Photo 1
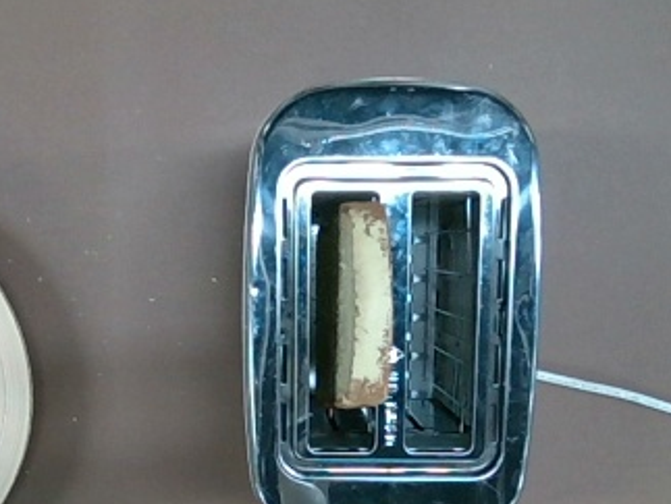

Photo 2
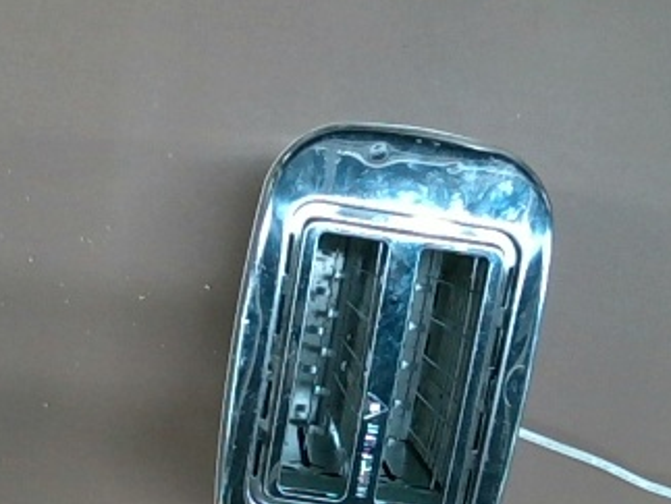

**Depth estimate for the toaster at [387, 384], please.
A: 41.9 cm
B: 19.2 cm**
A: 41.9 cm

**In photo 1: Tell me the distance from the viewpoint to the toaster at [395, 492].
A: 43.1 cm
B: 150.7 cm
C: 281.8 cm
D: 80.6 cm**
A: 43.1 cm

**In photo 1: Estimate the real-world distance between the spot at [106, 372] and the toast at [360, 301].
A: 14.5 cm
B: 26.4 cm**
B: 26.4 cm

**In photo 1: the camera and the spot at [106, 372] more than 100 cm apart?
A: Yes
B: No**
B: No

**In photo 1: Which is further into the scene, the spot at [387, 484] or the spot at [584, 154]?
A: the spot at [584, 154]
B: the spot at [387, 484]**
A: the spot at [584, 154]

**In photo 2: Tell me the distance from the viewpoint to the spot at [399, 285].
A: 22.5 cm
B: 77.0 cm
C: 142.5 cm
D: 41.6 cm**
D: 41.6 cm

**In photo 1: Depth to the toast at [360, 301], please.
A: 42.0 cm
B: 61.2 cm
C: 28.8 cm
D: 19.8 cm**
A: 42.0 cm

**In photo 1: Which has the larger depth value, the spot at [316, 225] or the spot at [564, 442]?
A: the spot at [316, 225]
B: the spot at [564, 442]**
B: the spot at [564, 442]

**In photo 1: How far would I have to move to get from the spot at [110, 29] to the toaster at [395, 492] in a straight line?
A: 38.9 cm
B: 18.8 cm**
A: 38.9 cm

